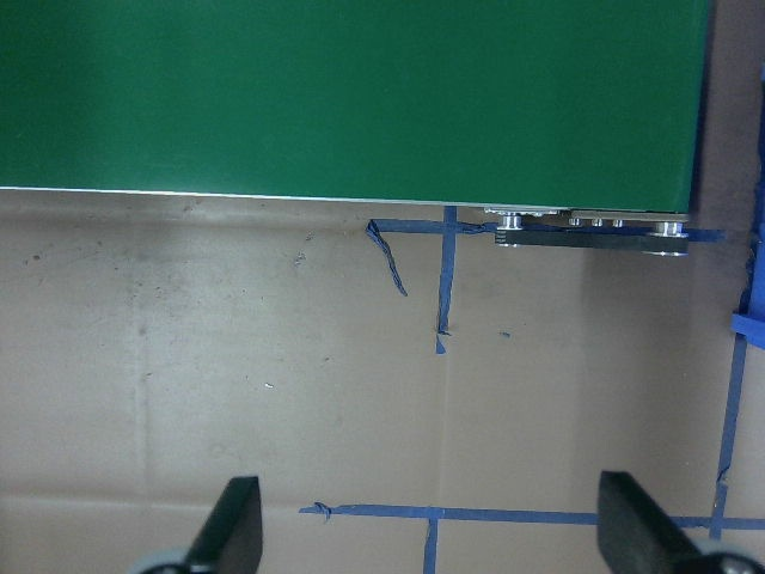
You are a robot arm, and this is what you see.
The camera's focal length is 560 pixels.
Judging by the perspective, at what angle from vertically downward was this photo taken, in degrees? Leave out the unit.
8
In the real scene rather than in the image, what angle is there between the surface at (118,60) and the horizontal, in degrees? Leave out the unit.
1
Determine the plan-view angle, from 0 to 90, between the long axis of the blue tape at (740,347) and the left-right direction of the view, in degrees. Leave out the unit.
88
